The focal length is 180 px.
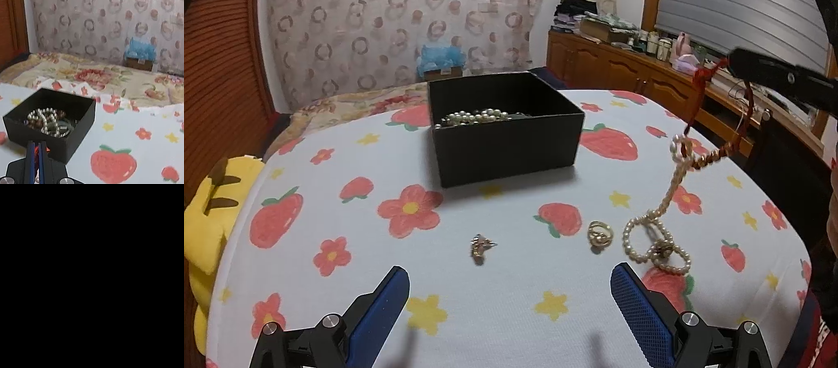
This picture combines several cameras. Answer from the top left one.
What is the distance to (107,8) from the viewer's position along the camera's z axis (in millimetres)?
1956

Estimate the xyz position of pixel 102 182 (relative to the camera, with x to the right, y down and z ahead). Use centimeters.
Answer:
(2.3, 13.4, 24.7)

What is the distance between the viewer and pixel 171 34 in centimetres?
186.9

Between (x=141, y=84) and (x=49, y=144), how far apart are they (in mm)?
1062

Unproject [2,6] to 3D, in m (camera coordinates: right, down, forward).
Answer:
(-0.635, -0.677, 1.130)

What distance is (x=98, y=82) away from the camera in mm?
1229

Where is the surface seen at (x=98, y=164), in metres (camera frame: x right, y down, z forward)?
(0.015, 0.117, 0.278)

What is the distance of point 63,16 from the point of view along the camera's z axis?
2120 mm

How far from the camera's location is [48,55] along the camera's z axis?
151.2cm

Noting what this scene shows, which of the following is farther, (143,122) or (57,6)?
(57,6)

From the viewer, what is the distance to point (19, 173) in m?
0.081

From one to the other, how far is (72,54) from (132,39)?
2.680ft

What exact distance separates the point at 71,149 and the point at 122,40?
1.993 metres

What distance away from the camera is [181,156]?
0.299 meters

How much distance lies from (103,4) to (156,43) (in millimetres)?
761

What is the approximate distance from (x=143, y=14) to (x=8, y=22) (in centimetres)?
147.2

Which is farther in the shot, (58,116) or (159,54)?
(159,54)

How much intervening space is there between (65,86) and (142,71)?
0.669 m

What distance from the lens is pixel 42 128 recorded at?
0.306m

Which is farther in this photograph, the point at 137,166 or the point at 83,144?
the point at 83,144

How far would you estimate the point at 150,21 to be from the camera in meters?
1.901

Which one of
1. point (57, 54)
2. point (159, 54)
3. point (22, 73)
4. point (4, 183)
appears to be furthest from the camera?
point (159, 54)

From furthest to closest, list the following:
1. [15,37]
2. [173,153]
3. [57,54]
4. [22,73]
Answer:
[57,54], [15,37], [22,73], [173,153]
